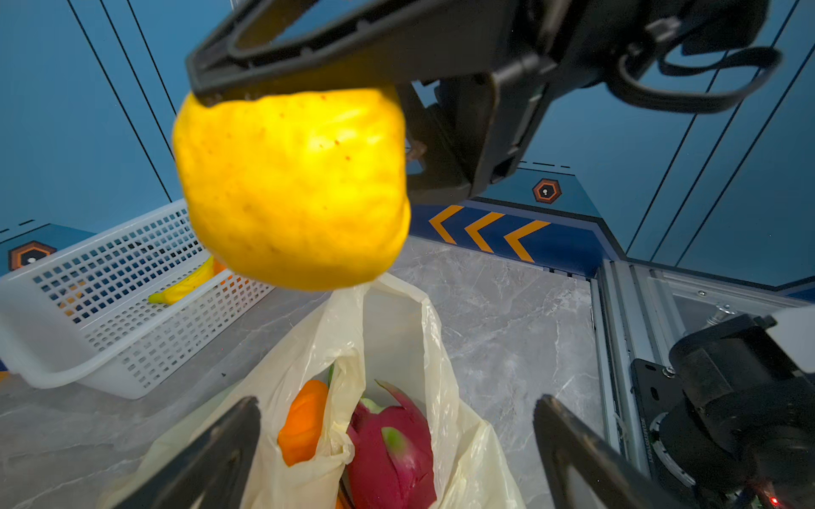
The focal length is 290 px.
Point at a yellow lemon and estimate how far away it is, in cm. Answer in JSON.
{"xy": [293, 165], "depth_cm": 6.8}
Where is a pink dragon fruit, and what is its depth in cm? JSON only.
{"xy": [392, 465], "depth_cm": 21.6}
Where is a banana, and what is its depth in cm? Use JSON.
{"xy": [202, 271], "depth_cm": 47.3}
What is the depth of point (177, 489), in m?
0.061
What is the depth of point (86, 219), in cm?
43.4
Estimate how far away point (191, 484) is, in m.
0.065
